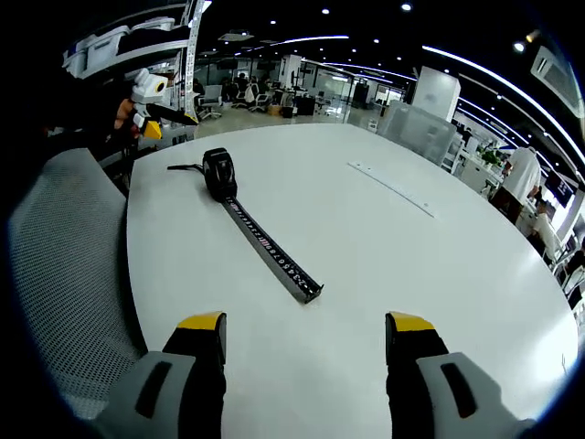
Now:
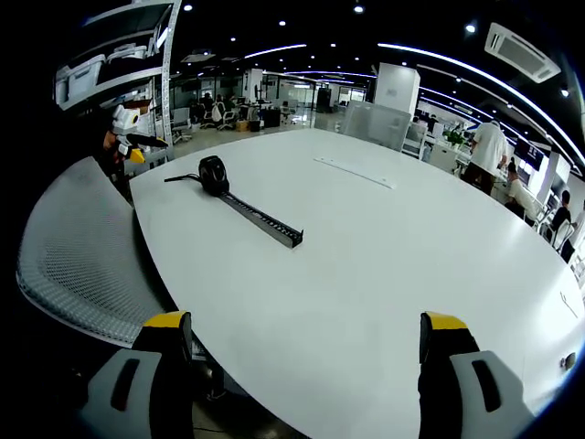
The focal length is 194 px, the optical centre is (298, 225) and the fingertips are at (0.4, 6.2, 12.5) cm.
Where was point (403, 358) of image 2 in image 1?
out of view
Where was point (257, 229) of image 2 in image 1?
[262, 263]
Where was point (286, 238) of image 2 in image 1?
[298, 289]
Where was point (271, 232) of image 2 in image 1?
[280, 275]
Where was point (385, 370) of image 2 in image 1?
out of view
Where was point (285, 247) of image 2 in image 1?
[295, 301]
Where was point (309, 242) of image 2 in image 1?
[328, 296]
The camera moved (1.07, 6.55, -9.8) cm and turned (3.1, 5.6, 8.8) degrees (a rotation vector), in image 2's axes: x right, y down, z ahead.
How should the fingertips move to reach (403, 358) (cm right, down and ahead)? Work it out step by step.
Match in image 1: out of view, so can't triangulate
Depth ≈ 16.7 cm
Right of the camera ≈ 12.6 cm
Down from the camera ≈ 16.1 cm
From the fingertips = (right, down, depth) − fingertips = (12.6, 16.1, 16.7) − (0.4, 6.2, 12.5) = (12.2, 9.9, 4.2) cm
Between the fingers? no
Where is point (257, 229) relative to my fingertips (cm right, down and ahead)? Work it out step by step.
Match in image 1: (262, 263)
Lens distortion: small
Without the rotation = (262, 263) rotated by (-3.1, -5.6, -8.8) degrees = (249, 282)
Disparity in y = 282 − 229 = 53 px
Pixels from centre = 282 − 225 = 57 px
Depth = (focal length × move down − pixels from centre × move ahead) ÷ disparity = (194 × 6.55 − 57 × (-9.8)) ÷ 53 = (1270.7 − (-558.6)) ÷ 53 = 1829.3 ÷ 53 = 34.5 cm
Right of the camera ≈ -7.5 cm
Down from the camera ≈ 0.7 cm
From the fingertips = (right, down, depth) − fingertips = (-7.5, 0.7, 34.5) − (0.4, 6.2, 12.5) = (-7.9, -5.5, 22.0) cm
Between the fingers? no
